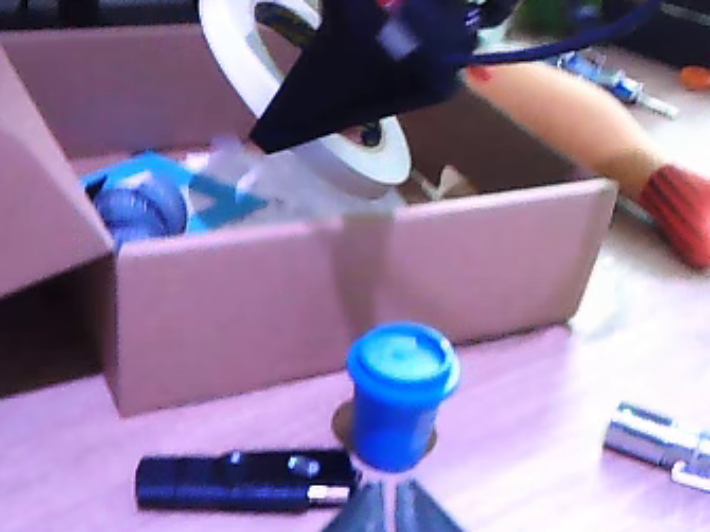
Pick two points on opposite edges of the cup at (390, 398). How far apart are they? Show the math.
True size ≈ 3.0 cm
Endpoints: (355, 398), (448, 398)
Size in pixels = 448 − 355 = 93 px
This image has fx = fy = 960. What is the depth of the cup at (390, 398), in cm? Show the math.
Distance = focal length × true size ÷ size in pixels = 960 × 3.0 ÷ 93 = 31.0 cm
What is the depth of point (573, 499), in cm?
32.9
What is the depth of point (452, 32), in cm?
30.4
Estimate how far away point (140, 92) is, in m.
0.49
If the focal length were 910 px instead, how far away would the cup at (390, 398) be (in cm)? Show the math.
Distance = focal length × true size ÷ size in pixels = 910 × 3.0 ÷ 93 = 29.4 cm
